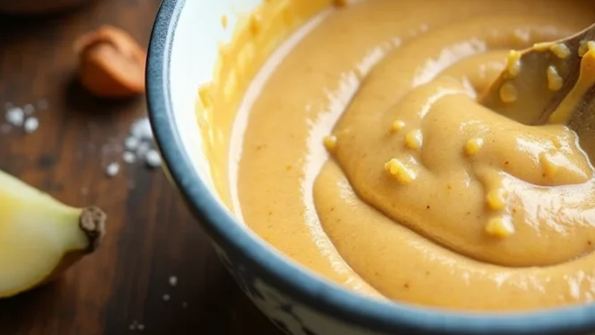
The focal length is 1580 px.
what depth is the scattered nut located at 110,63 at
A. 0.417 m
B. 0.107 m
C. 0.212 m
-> A.
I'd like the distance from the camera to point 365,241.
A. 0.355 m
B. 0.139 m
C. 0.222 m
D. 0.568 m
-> A.
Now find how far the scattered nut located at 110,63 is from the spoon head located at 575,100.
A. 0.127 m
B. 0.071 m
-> A.
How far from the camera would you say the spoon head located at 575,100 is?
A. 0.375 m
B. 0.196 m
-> A.
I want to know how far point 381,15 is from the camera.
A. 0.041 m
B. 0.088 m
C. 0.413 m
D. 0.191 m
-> C.
